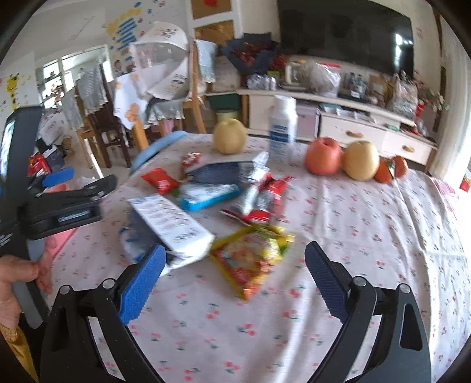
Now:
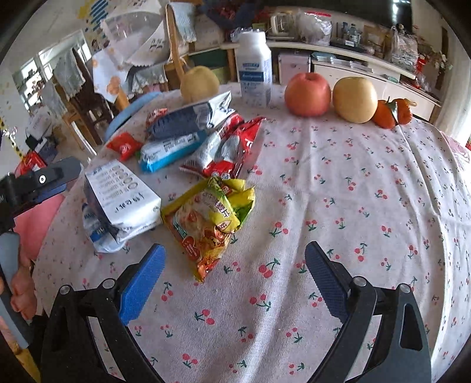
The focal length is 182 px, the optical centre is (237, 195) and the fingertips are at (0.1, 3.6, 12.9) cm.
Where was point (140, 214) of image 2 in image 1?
[197, 246]
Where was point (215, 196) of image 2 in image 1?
[265, 238]
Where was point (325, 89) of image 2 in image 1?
[337, 153]
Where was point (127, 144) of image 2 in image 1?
[165, 180]
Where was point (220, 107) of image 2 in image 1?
[259, 166]
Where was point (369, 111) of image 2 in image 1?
[370, 170]
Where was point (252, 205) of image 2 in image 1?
[287, 245]
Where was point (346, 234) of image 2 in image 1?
[351, 267]
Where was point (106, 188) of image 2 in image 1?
[158, 220]
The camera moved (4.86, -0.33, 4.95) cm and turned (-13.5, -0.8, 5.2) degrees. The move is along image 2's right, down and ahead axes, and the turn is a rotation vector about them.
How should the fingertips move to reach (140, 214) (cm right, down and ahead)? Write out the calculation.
In image 1: (197, 246)
Lens distortion: too large to triangulate
Depth by eye ≈ 14.3 cm
Right of the camera ≈ -8.5 cm
Down from the camera ≈ 1.6 cm
From the fingertips = (right, down, depth) − fingertips = (-8.5, 1.6, 14.3) − (0.1, 3.6, 12.9) = (-8.6, -2.0, 1.4) cm
Would closing now pinch that exact spot? no
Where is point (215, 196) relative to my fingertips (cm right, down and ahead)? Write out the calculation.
In image 1: (265, 238)
Lens distortion: small
Without the rotation = (265, 238) rotated by (13.5, 0.8, -5.2) degrees = (269, 192)
Shift in x = 269 − 215 = 54 px
Pixels from centre = 269 − 237 = 32 px
Depth = (focal length × move right − pixels from centre × move ahead) ÷ shift = (182 × 4.86 − 32 × 4.95) ÷ 54 = (884.52 − 158.4) ÷ 54 = 726.12 ÷ 54 = 13.4 cm
Right of the camera = (x − centre x) × depth ÷ focal length = (215 − 237) × 13.4 ÷ 182 = -1.6 cm
Down from the camera = (y − centre y) × depth ÷ focal length = (196 − 195) × 13.4 ÷ 182 = 0.1 cm
From the fingertips = (right, down, depth) − fingertips = (-1.6, 0.1, 13.4) − (0.1, 3.6, 12.9) = (-1.7, -3.5, 0.5) cm
Would closing now pinch that exact spot? no
